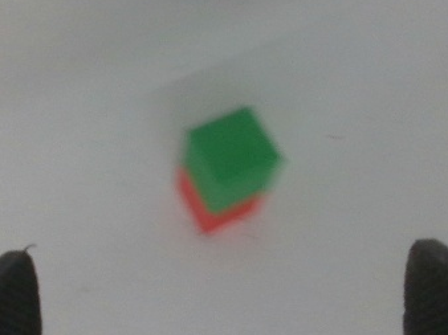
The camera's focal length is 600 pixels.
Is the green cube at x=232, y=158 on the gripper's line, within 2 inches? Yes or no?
No
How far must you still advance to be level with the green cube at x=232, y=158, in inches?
About 11 inches
